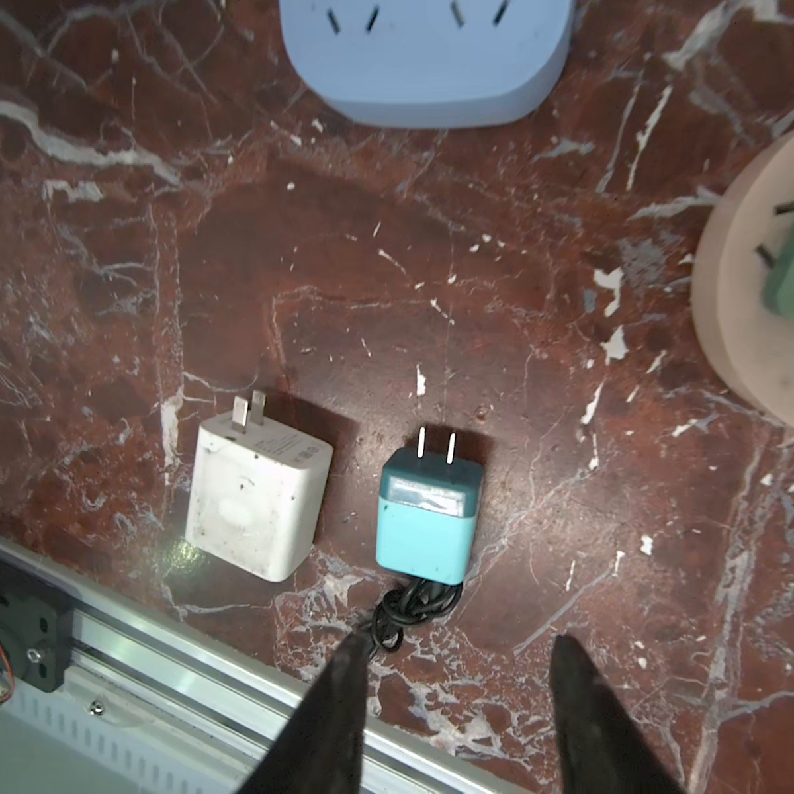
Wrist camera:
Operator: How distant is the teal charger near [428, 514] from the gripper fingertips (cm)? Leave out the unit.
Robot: 9
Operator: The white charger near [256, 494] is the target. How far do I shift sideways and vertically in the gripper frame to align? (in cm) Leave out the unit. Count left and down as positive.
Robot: [8, 3]
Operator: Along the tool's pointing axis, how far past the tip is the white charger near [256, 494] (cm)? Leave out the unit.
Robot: 10
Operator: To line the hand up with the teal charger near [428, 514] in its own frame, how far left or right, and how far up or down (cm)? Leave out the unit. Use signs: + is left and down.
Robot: [1, 3]
